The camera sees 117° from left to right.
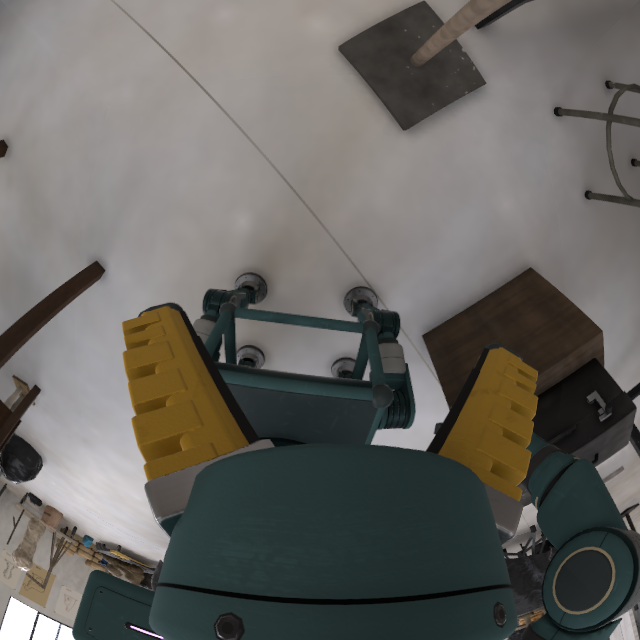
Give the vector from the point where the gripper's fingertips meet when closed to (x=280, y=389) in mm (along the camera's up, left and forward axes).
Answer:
(-80, 59, 294)

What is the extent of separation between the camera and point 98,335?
3.312 feet

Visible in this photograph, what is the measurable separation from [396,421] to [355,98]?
712mm

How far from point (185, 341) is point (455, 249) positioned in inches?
33.37

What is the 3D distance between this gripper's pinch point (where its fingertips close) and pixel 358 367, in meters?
0.502

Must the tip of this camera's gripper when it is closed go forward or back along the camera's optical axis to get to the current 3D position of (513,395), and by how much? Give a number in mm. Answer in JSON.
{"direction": "back", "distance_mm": 36}

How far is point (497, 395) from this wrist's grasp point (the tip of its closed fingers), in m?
0.060

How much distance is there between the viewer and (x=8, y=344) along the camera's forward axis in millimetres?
476

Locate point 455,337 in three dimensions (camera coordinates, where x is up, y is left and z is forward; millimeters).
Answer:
(-50, -389, 840)

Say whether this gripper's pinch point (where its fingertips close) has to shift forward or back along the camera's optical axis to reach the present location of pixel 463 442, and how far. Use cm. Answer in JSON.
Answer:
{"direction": "back", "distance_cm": 5.1}

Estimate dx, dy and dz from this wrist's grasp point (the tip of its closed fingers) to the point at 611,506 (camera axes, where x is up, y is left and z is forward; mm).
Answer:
(-158, -263, 42)

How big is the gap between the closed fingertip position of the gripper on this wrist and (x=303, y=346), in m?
0.877

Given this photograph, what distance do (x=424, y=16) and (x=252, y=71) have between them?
0.437 m

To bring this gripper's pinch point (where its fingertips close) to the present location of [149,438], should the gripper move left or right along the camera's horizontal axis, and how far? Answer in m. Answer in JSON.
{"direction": "left", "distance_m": 0.042}

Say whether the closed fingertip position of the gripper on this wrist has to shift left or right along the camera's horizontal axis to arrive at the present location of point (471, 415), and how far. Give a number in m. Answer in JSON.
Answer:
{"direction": "right", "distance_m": 0.035}

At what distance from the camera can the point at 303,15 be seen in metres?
0.489

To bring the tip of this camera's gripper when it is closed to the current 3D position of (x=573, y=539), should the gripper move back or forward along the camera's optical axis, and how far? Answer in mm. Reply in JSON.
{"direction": "forward", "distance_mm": 43}

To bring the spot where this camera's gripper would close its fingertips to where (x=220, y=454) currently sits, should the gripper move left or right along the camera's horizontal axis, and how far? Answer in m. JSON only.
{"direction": "left", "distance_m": 0.026}

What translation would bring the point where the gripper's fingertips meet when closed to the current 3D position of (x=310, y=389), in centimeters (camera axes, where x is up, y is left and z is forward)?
(-7.9, 1.9, 29.5)

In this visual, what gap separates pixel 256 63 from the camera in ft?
1.840
